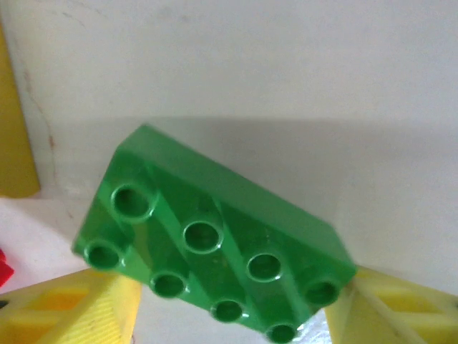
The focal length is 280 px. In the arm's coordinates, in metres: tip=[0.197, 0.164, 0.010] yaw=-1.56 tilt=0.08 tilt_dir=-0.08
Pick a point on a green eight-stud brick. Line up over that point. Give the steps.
Green eight-stud brick: at (215, 244)
Going straight down, the gripper lands at: (231, 272)
Offset right in the image ≈ -0.004 m
Offset up in the image ≈ 0.028 m
Image right, in the arm's axes = (cos(yaw), sin(yaw)) = (cos(-1.56), sin(-1.56)) = (0.011, -1.000)
Image up, in the arm's axes = (-sin(yaw), cos(yaw)) = (1.000, 0.011)
Move = offset right × image right + offset up × image up = -0.004 × (0.011, -1.000) + 0.028 × (1.000, 0.011) = (0.028, 0.004) m
Target = tip + move = (0.197, 0.164) + (0.028, 0.004) = (0.225, 0.168) m
Distance to move = √(0.028² + 0.004²) = 0.028 m
Lined up to begin with (within 0.02 m)? 0.028 ≥ 0.02, so no
